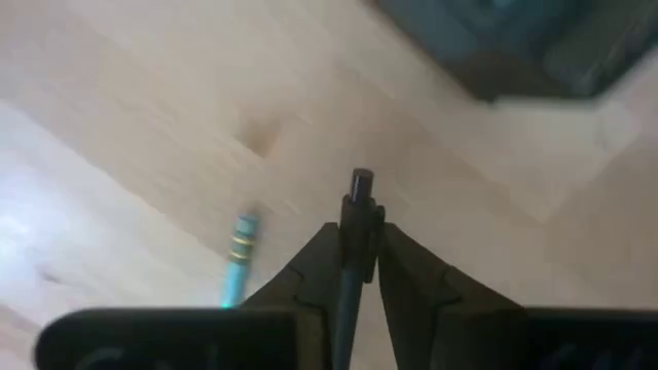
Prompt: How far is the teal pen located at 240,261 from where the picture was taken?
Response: About 5.5 inches

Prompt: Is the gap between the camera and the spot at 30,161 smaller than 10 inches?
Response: Yes

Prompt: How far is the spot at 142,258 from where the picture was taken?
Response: About 5.8 inches

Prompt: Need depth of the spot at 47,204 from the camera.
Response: About 5.8 inches

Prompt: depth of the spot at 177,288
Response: About 5.9 inches

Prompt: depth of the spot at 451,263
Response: About 5.1 inches

